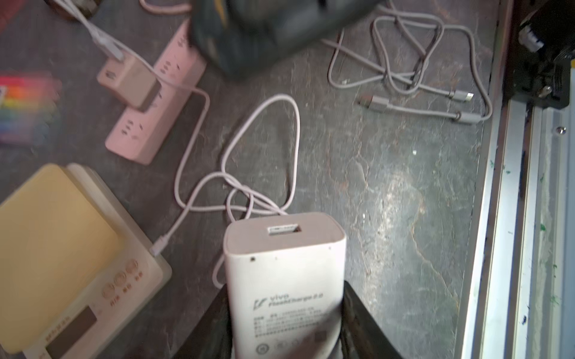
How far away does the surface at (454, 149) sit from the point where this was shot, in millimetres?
254 millimetres
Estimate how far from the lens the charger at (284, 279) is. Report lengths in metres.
0.070 metres
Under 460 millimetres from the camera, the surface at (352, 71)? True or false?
true
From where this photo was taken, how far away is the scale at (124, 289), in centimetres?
20.3 centimetres
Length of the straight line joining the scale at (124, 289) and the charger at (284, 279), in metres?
0.222 metres
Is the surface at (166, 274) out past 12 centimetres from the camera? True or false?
true
